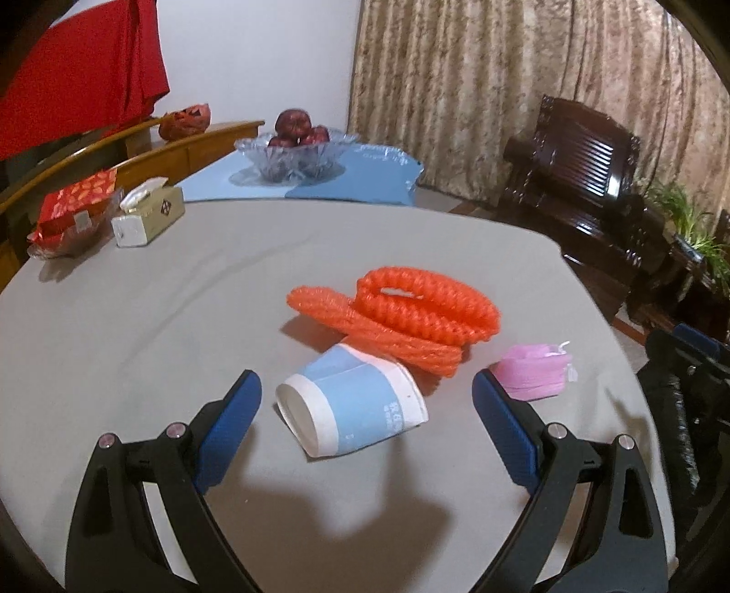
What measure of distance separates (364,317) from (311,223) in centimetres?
23.5

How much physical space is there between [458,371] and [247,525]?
18.7 cm

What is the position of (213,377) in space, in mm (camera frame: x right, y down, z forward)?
(-119, 60, 188)

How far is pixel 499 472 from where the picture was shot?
0.146 m

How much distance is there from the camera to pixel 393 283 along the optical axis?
195 mm

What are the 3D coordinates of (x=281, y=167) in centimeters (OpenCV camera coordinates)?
(-16.5, -25.5, 48.3)

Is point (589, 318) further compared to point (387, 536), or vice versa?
point (589, 318)

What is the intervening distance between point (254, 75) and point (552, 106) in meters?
1.856

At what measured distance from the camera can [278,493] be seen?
132 mm

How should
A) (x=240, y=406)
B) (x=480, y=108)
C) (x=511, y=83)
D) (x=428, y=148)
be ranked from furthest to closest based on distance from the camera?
(x=428, y=148), (x=480, y=108), (x=511, y=83), (x=240, y=406)

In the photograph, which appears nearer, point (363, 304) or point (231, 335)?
point (363, 304)

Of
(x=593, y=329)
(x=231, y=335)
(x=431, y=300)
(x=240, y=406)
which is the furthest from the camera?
(x=593, y=329)

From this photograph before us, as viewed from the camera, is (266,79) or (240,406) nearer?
(240,406)

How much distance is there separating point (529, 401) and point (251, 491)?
211 mm

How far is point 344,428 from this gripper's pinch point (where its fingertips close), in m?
0.037

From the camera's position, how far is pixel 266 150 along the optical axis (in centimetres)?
44.4

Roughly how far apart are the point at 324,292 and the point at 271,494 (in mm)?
143

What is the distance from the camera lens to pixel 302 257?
0.316 meters

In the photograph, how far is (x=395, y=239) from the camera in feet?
1.182

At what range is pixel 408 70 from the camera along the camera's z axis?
5.310 feet

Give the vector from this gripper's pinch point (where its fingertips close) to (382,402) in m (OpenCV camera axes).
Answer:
(0.009, 0.024, 0.023)

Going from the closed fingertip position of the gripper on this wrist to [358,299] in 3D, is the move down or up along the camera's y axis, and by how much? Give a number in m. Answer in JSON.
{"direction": "up", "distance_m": 0.035}

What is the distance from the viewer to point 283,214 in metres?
0.404

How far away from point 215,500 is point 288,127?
59.2cm

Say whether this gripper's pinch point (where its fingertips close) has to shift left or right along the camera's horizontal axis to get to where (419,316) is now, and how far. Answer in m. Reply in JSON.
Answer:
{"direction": "right", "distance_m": 0.035}

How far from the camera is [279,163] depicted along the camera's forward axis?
0.474m

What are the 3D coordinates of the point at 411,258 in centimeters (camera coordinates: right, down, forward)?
(5.2, -4.8, 32.7)
